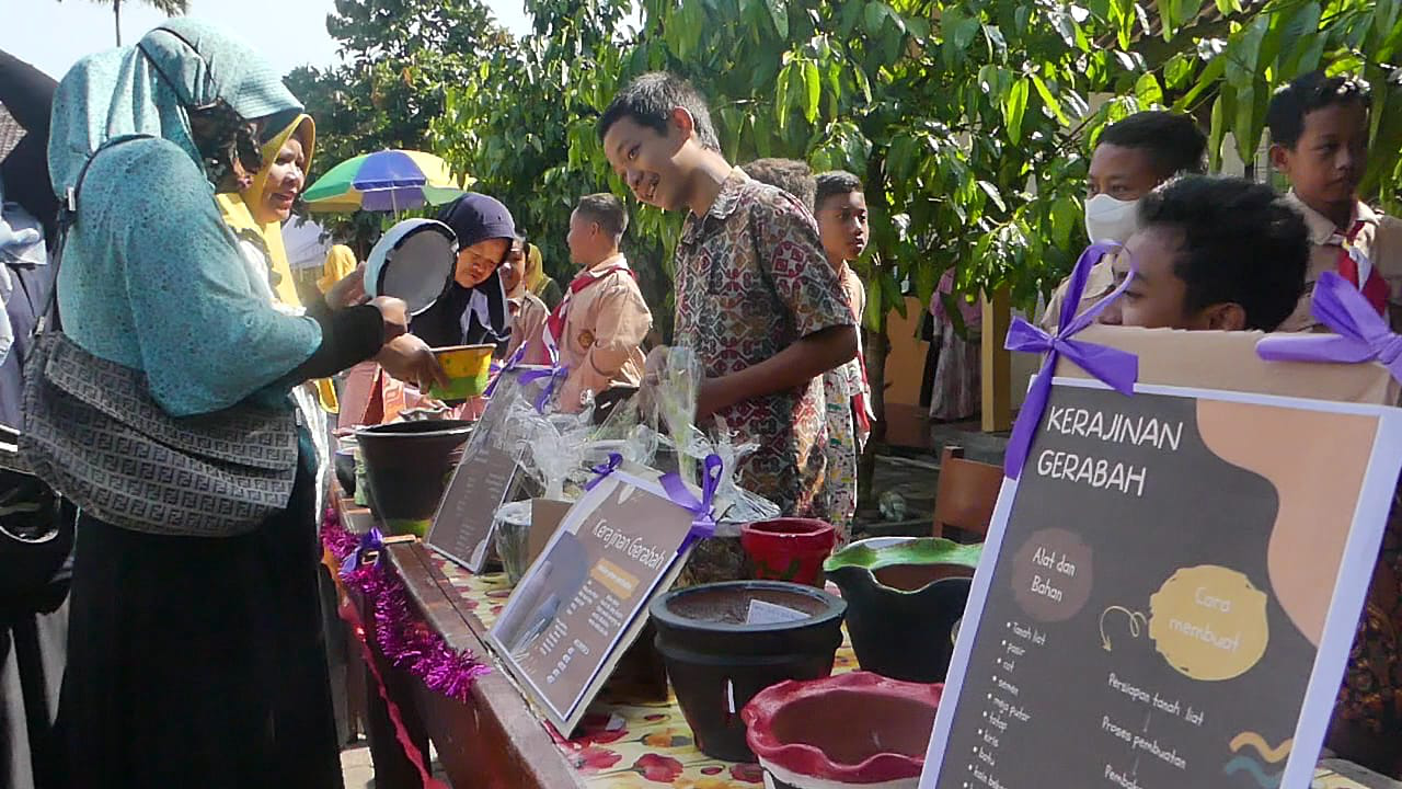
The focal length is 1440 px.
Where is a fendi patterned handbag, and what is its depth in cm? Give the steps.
Location: (148, 443)
Edges: (24, 364), (268, 515)
Apparent span = √((268 − 24)² + (515 − 364)²) = 287 px
Actual span ≈ 46.3 cm
Distance = focal length × actual span / apparent span = 1440 × 46.3 / 287 = 232.3 cm
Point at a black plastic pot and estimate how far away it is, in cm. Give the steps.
Location: (740, 652)
Edges: (676, 690), (836, 597)
Apparent span = √((836 − 676)² + (690 − 597)²) = 185 px
Actual span ≈ 22.1 cm
Distance = focal length × actual span / apparent span = 1440 × 22.1 / 185 = 172.0 cm
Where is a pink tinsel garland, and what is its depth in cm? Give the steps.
Location: (403, 622)
Edges: (323, 523), (467, 698)
Apparent span = √((467 − 323)² + (698 − 523)²) = 227 px
Actual span ≈ 37.0 cm
Distance = focal length × actual span / apparent span = 1440 × 37.0 / 227 = 234.7 cm
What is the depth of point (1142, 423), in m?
1.419
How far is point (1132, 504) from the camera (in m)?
1.404
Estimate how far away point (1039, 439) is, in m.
1.510
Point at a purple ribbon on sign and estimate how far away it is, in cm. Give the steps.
Location: (1070, 349)
Edges: (1008, 475), (1117, 244)
Apparent span = √((1117 − 1008)² + (475 − 244)²) = 255 px
Actual span ≈ 26.9 cm
Distance = focal length × actual span / apparent span = 1440 × 26.9 / 255 = 151.9 cm
